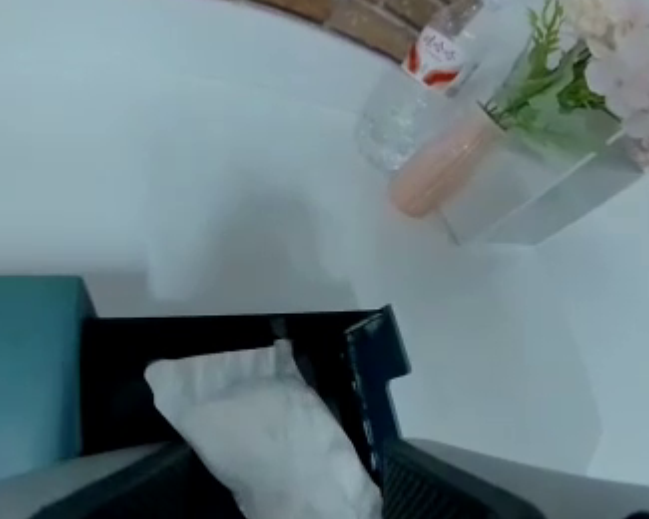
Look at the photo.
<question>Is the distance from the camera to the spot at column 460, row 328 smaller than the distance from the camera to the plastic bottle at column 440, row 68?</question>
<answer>Nope.</answer>
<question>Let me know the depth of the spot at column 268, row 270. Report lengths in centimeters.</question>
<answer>Approximately 21.6 cm.</answer>
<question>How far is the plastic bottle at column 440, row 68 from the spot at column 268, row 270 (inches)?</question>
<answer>Approximately 9.8 in.</answer>
